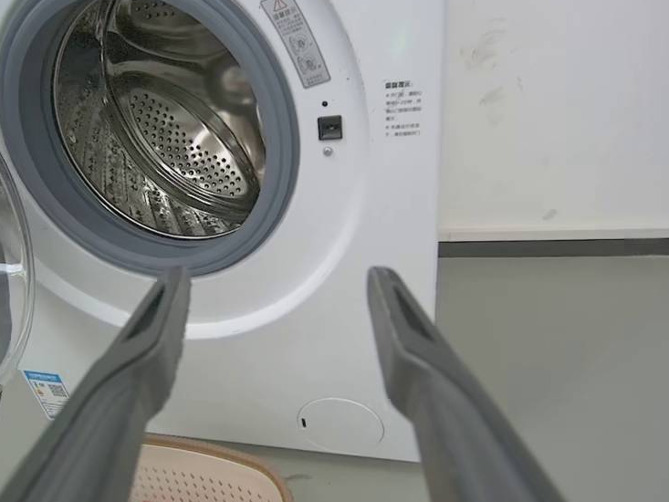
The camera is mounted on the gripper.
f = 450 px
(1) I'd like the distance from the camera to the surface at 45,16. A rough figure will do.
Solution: 40 cm
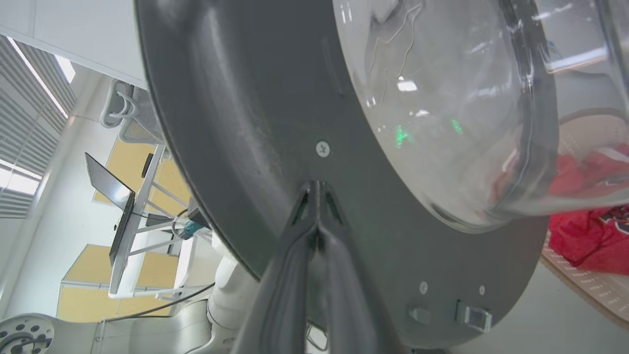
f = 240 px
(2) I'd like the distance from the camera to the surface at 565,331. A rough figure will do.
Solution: 42 cm
